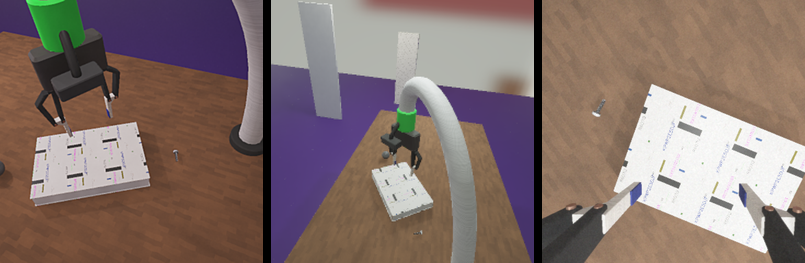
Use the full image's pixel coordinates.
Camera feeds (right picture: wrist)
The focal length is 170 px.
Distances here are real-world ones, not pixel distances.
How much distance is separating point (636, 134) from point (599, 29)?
17.6 cm

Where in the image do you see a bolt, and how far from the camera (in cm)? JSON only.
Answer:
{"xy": [599, 109], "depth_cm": 28.9}

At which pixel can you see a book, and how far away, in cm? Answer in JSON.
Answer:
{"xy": [709, 165], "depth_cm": 23.0}

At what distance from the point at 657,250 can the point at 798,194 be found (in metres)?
0.258

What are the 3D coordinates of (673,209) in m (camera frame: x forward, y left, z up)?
(0.244, -0.001, -0.119)

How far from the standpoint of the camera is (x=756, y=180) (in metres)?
0.216

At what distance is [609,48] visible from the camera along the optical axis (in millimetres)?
289

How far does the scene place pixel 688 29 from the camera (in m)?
0.261

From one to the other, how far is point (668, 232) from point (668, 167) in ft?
0.421

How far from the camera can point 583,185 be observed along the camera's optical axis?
310 millimetres

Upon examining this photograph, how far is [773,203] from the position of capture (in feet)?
0.693

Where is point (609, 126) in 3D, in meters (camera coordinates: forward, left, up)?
(0.295, 0.101, 0.005)

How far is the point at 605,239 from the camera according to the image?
30.7cm

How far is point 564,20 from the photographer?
0.995 feet

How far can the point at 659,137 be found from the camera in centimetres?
24.5
